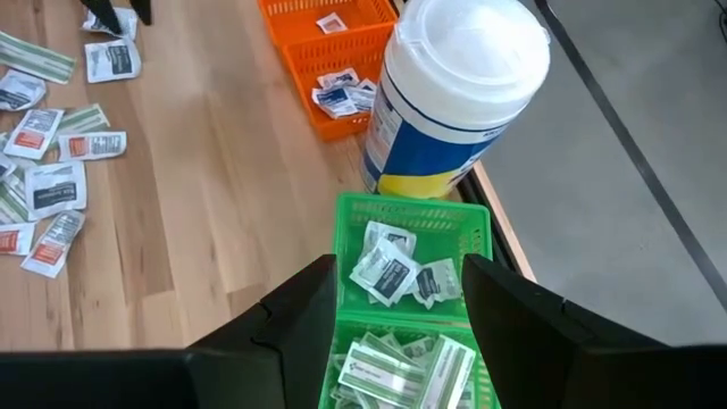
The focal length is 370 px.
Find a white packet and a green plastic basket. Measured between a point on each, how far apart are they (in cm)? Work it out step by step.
White packet: at (43, 261), depth ≈ 33.9 cm
Green plastic basket: at (448, 223), depth ≈ 39.3 cm
Offset in the image plane ≈ 39.1 cm
Depth offset = 39.3 - 33.9 = 5.4 cm
Distance = sqrt(offset in the image plane^2 + depth offset^2) = sqrt(39.1^2 + 5.4^2) = 39.5 cm
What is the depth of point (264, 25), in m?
0.479
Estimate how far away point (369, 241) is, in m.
0.381
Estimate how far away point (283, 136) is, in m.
0.424
